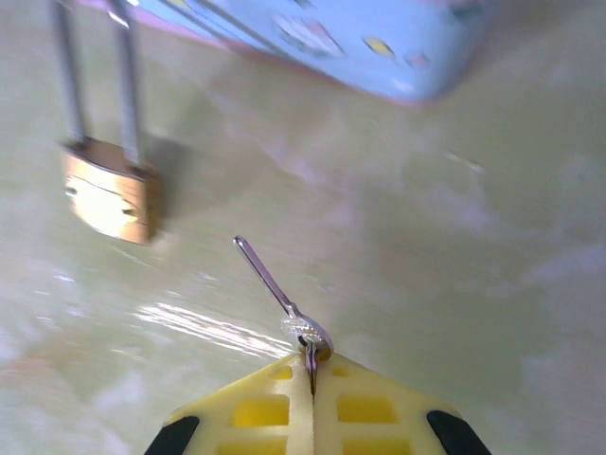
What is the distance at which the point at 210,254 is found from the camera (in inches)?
4.86

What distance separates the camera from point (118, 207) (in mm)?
110

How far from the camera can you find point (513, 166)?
103mm

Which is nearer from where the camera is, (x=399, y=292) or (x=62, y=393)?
(x=399, y=292)

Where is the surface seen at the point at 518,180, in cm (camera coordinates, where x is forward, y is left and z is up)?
(10.3, -6.0, 1.3)

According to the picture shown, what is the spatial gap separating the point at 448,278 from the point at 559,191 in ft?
0.126

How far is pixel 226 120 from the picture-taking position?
12.0 cm

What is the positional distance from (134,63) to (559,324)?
0.157 metres

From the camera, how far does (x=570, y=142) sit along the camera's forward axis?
10.0 cm

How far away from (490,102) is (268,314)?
9.2 centimetres

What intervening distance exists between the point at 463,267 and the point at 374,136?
4.7cm

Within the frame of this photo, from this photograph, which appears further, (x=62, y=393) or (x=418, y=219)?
(x=62, y=393)

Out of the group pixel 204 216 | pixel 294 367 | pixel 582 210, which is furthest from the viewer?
pixel 204 216

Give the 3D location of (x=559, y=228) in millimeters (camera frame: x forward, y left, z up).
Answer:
(102, -71, 0)

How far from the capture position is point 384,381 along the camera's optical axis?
0.241 feet

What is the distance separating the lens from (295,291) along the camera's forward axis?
118 millimetres

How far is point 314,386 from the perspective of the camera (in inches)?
2.80
